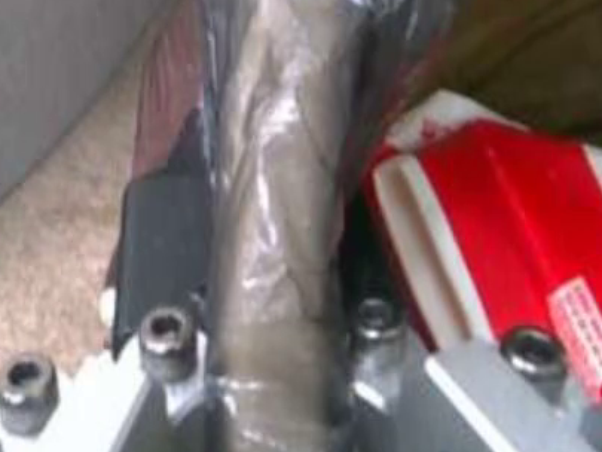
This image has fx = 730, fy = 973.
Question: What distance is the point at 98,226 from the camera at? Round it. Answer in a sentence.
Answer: The camera is separated from the point at 98,226 by 0.53 m.

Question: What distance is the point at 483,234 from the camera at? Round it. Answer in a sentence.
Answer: The camera is separated from the point at 483,234 by 0.24 m.

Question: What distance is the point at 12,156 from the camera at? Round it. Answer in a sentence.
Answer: The camera is separated from the point at 12,156 by 0.52 m.

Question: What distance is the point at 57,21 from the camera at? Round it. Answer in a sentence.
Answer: The camera is separated from the point at 57,21 by 0.50 m.

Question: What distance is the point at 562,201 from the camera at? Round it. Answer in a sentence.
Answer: The camera is separated from the point at 562,201 by 0.24 m.

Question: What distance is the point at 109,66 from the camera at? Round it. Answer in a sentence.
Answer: The camera is separated from the point at 109,66 by 0.58 m.

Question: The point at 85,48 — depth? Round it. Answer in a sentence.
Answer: The camera sees the point at 85,48 at a depth of 0.54 m.

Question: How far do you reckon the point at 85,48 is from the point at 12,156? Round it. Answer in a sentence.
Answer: The point at 12,156 lies at a distance from the point at 85,48 of about 0.08 m.

